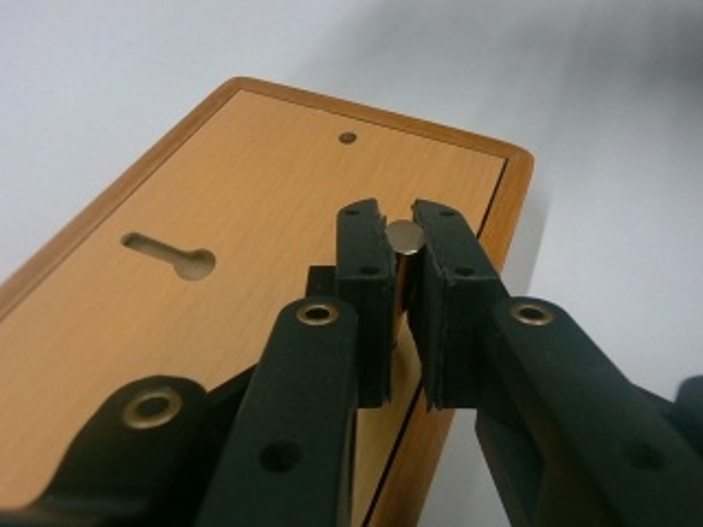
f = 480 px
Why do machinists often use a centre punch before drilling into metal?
The small dent it makes keeps the drill bit from wandering as it starts to cut.
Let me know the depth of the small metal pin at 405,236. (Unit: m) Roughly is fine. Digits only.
0.10
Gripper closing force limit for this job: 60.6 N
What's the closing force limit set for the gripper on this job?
The gripper's closing force limit is 60.6 N.
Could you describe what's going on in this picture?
A dark two-fingered gripper is holding a small metal pin with a round, flat head above a wooden board. The board has a raised border, a keyhole-shaped slot and a small round hole. It rests on a plain, pale surface.
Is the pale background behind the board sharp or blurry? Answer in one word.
Blurry
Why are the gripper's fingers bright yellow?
They aren't yellow; they're dark, nearly black.
